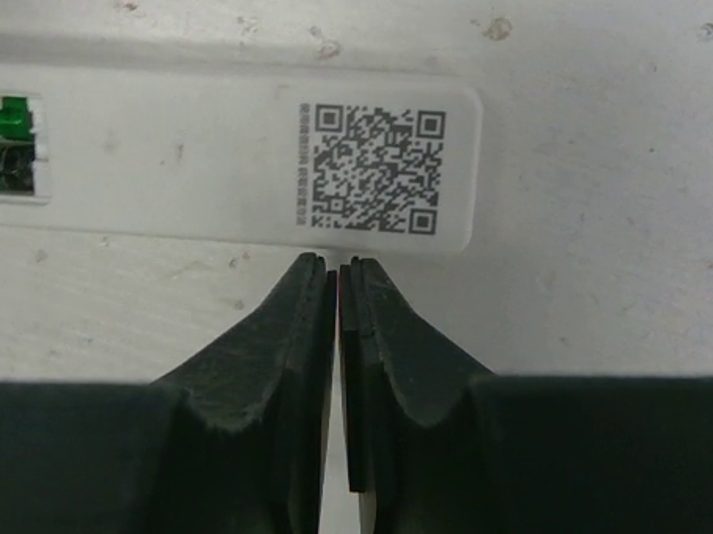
How wide does the hand have to open to take the QR sticker in meters? Roughly is fine. Digits only.
0.03
So how far away from us is the QR sticker in this picture in meters? Roughly is fine. Digits only.
0.13
